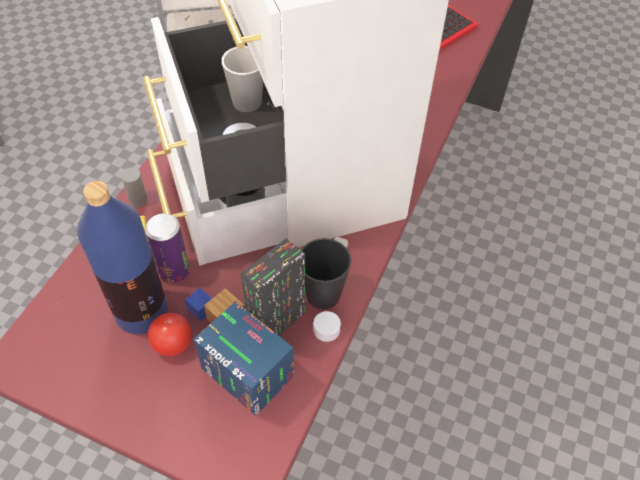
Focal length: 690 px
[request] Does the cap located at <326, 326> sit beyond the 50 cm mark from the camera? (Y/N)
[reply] Y
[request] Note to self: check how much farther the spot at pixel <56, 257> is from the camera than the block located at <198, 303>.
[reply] about 113 cm
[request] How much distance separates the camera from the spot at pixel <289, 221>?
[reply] about 116 cm
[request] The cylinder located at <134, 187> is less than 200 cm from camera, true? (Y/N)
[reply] Y
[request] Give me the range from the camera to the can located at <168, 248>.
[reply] about 110 cm
